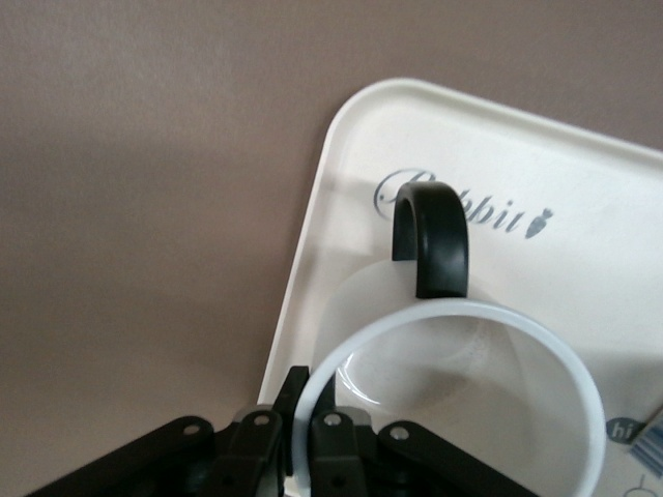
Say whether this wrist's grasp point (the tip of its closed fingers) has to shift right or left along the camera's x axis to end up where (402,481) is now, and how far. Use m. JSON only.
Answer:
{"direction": "right", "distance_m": 0.028}

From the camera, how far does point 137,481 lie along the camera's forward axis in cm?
9.3

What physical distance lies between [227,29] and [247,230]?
93 millimetres

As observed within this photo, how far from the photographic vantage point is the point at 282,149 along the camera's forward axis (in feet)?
0.632

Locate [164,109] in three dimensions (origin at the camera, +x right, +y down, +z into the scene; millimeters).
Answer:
(-81, -68, 189)

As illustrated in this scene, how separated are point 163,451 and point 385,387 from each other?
0.359 ft

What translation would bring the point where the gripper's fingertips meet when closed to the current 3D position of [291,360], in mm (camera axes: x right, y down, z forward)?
(-12, -6, 44)

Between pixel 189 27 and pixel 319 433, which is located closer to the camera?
pixel 319 433

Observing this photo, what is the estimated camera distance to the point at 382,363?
185mm

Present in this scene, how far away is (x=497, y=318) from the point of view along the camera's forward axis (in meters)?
0.110

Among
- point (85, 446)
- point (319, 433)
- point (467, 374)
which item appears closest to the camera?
point (319, 433)

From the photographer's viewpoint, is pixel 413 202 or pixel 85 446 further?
pixel 85 446

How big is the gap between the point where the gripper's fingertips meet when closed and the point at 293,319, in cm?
4.9

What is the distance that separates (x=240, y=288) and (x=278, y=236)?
33 millimetres

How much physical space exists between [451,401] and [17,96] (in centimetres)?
24.6

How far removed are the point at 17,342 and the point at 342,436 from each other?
7.83 inches

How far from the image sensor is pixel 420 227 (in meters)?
0.121

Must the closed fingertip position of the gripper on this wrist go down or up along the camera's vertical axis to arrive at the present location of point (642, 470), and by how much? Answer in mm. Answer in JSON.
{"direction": "down", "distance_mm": 60}

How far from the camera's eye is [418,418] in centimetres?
18.5

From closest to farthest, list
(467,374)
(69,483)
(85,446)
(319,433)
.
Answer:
(69,483) < (319,433) < (467,374) < (85,446)

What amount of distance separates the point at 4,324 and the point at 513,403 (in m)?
0.250

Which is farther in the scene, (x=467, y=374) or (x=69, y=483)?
(x=467, y=374)

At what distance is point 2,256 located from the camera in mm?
203

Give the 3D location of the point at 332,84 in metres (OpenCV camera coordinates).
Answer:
(-0.001, -0.079, 0.187)

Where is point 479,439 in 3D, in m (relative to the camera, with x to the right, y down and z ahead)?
(0.058, 0.075, 0.161)

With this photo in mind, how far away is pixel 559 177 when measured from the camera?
192mm

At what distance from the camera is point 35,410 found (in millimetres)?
220
